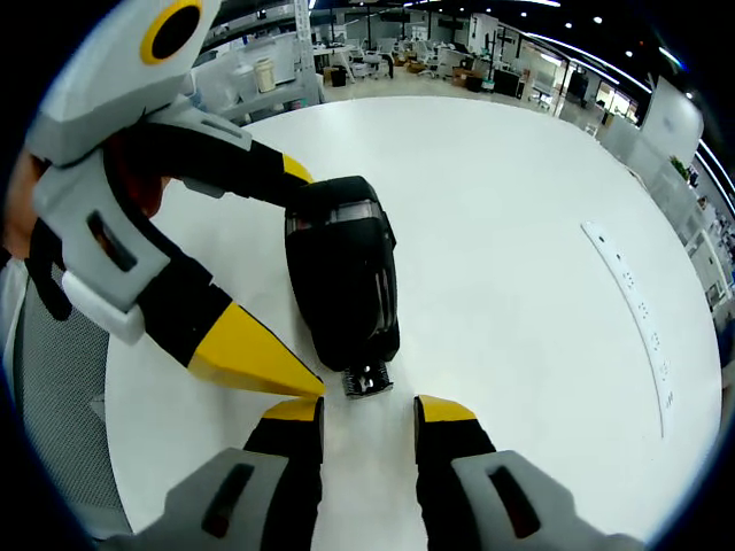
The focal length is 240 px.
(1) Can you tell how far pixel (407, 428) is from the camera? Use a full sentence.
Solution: Pixel (407, 428) appears at a camera distance of 0.121 m.
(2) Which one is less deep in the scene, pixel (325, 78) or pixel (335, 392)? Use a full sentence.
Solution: Looking at pixel (325, 78) and pixel (335, 392), the camera sits closer to pixel (335, 392).
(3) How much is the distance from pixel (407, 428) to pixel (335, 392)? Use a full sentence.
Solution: Measured in 3D, the distance from pixel (407, 428) to pixel (335, 392) is 0.047 m.
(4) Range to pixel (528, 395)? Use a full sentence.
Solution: The z-distance from the camera to pixel (528, 395) is 0.124 m.
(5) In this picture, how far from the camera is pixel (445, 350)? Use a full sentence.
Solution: The depth at pixel (445, 350) is 0.145 m.
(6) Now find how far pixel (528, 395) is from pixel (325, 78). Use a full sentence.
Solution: The distance of pixel (325, 78) from pixel (528, 395) is about 4.628 m.
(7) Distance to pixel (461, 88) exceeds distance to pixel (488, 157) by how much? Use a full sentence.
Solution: Along the optical axis, pixel (461, 88) is offset behind pixel (488, 157) by 2.634 m.
